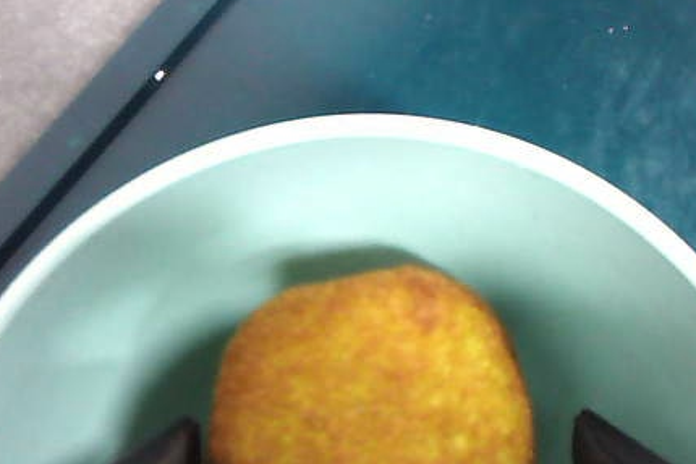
In order to align with the teal-green bowl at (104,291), should the arm translate left or right? From what I can see, left.
side-to-side offset of the yellowish fruit from fingertips My estimate is 0.004 metres to the left.
In the wrist camera image, does the gripper need to move up or down to point straight at the teal-green bowl? Up, toward the teal-green bowl.
